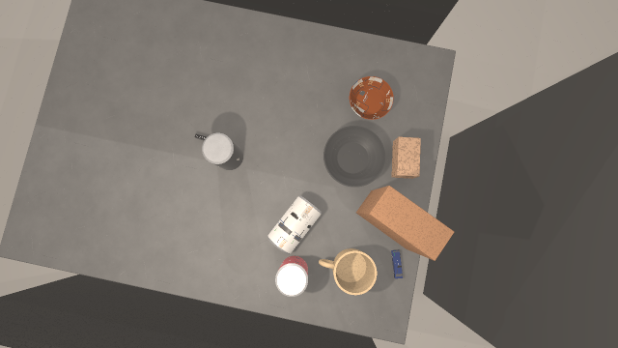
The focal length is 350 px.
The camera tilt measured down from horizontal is 84°.
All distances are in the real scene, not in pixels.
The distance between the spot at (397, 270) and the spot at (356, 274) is 0.094 m.
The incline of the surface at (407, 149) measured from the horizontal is 0°.
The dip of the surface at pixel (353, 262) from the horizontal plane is 0°.
